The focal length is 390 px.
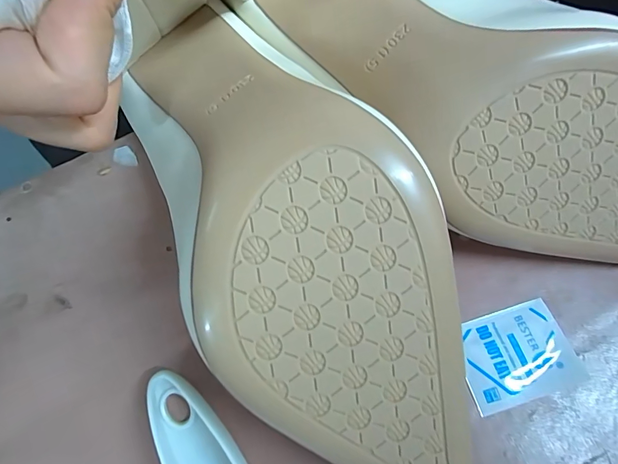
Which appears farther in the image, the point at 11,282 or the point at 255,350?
the point at 11,282

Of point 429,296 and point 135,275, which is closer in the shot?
point 429,296

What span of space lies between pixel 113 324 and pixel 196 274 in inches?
3.51

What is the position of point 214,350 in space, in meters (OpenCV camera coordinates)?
(-0.024, 0.030, 0.098)

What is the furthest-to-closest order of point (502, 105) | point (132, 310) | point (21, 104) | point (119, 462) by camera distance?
point (132, 310) → point (119, 462) → point (502, 105) → point (21, 104)

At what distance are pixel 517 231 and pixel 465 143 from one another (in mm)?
40

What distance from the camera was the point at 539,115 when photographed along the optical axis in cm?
11.5

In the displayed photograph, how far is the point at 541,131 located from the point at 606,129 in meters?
0.021

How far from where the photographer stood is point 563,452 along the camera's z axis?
147mm

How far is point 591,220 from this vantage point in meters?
0.136

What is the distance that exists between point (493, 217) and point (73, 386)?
0.547ft

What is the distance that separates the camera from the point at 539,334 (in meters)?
0.158

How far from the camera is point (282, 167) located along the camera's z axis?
0.097m

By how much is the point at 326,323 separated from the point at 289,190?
0.035 m

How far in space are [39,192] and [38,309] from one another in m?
0.054

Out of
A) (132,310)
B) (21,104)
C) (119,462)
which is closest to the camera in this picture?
(21,104)

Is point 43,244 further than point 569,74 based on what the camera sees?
Yes

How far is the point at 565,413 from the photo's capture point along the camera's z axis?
152 mm

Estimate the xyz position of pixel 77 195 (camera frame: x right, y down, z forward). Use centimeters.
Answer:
(-10.7, -1.7, 17.9)

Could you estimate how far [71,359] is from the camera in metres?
0.155

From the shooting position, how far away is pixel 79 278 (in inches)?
6.61

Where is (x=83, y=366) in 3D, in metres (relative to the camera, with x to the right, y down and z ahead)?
(-0.090, 0.054, 0.155)

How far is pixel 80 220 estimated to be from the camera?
176mm
